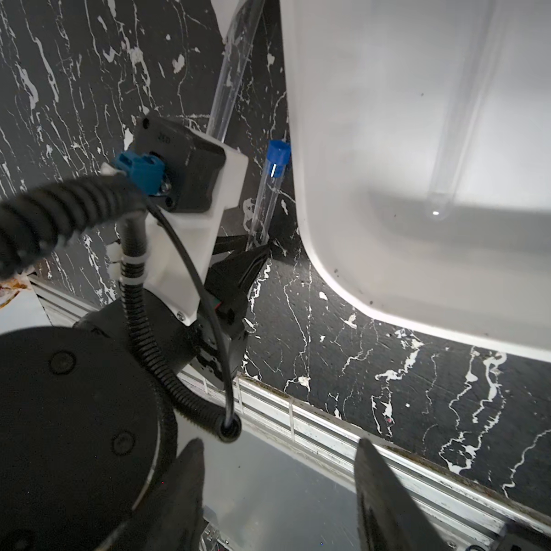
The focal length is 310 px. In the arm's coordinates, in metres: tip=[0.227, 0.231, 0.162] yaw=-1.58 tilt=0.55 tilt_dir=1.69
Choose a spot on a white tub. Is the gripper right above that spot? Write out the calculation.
White tub: pixel (328, 267)
Going straight down, the gripper lands at: (371, 305)
Gap right in the picture ≈ -0.025 m
Gap up in the picture ≈ 0.014 m
Picture right, in the arm's axes = (cos(yaw), sin(yaw)) = (cos(-1.58), sin(-1.58)) = (-0.009, -1.000)
Picture up, in the arm's axes = (-sin(yaw), cos(yaw)) = (1.000, -0.009)
Move = gap right × picture right + gap up × picture up = -0.025 × (-0.009, -1.000) + 0.014 × (1.000, -0.009) = (0.014, 0.025) m
Goal = tip + move = (0.227, 0.231) + (0.014, 0.025) = (0.241, 0.256) m
Length of the move = √(0.014² + 0.025²) = 0.029 m
Lined up (within 0.02 m)? 0.029 ≥ 0.02, so no
